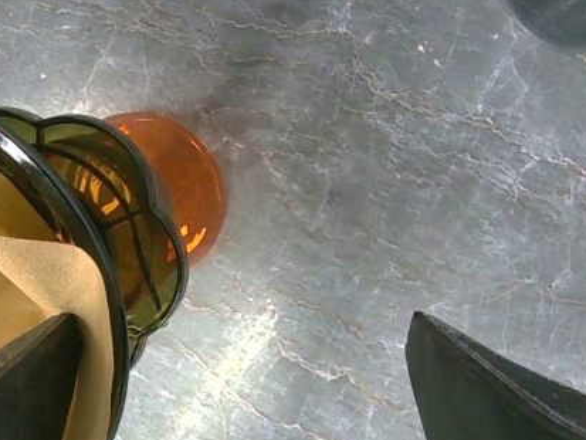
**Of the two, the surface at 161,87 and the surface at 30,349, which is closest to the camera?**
surface at 30,349

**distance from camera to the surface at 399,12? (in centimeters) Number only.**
30.4

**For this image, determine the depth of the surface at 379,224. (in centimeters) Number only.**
32.2

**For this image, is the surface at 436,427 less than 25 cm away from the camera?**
Yes

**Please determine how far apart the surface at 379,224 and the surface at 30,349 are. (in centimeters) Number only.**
23.0

